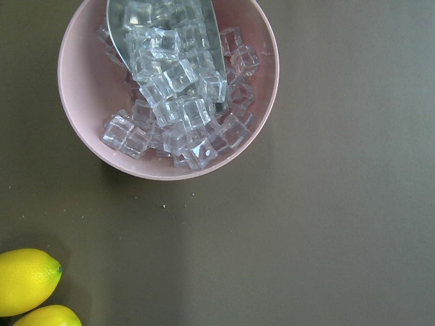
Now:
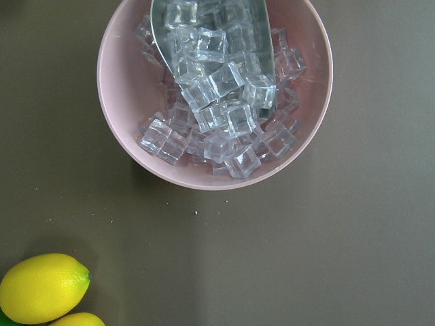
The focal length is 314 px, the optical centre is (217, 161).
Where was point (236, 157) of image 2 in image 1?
[192, 149]
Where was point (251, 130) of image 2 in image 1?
[205, 123]
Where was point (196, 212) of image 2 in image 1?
[164, 206]
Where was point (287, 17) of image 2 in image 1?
[240, 16]
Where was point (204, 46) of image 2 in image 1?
[159, 45]
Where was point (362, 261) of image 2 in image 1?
[324, 247]
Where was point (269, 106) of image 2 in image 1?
[222, 100]
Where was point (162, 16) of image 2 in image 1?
[120, 18]
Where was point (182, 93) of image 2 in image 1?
[140, 90]
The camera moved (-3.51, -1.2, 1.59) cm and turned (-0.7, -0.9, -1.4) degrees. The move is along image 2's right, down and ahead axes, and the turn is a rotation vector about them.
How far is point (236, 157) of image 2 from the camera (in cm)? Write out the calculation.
Same point in image 1: (192, 149)
Lens distortion: small
With the camera's turn undone = (192, 149) rotated by (0.7, 0.9, 1.4) degrees = (197, 145)
Shift in x = 197 - 236 = -39 px
Pixels from centre = 197 - 217 = -20 px
Depth = (focal length * move right - pixels from centre * move ahead) / shift = (314 * (-3.51) - (-20) * 1.59) / (-39) = (-1102.14 - (-31.8)) / (-39) = -1070.34 / (-39) = 27.4 cm
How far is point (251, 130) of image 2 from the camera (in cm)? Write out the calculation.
Same point in image 1: (205, 123)
Lens distortion: small
With the camera's turn undone = (205, 123) rotated by (0.7, 0.9, 1.4) degrees = (211, 119)
Shift in x = 211 - 251 = -40 px
Pixels from centre = 211 - 217 = -6 px
Depth = (focal length * move right - pixels from centre * move ahead) / shift = (314 * (-3.51) - (-6) * 1.59) / (-40) = (-1102.14 - (-9.54)) / (-40) = -1092.6 / (-40) = 27.3 cm
